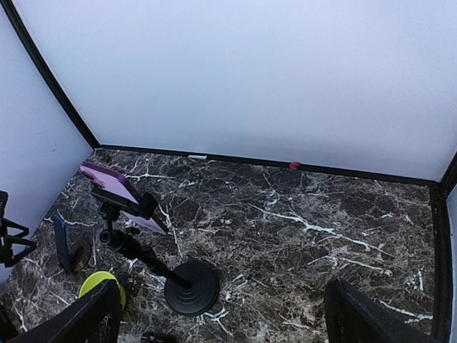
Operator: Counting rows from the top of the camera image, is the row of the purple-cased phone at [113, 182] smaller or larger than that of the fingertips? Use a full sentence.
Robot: The row number is smaller for the purple-cased phone at [113, 182].
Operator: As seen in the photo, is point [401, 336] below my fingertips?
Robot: Yes.
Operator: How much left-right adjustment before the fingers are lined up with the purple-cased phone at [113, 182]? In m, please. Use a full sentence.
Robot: The left/right displacement of the purple-cased phone at [113, 182] relative to the tool tip is 0.110 meters to the left.
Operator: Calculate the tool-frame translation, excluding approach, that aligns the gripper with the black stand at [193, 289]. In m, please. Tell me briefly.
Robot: Move 0.055 meters to the left and 0.291 meters down.
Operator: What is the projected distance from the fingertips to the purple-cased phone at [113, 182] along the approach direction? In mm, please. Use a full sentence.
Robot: Along where the gripper points, the separation between its tips and the purple-cased phone at [113, 182] is 141 millimeters.
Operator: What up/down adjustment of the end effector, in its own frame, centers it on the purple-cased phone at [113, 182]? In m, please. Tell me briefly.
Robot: Move the gripper 0.022 meters down.
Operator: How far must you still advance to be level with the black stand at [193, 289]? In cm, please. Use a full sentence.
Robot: The forward distance from the fingertips along the gripper's axis to the black stand at [193, 289] is 22.4 centimeters.
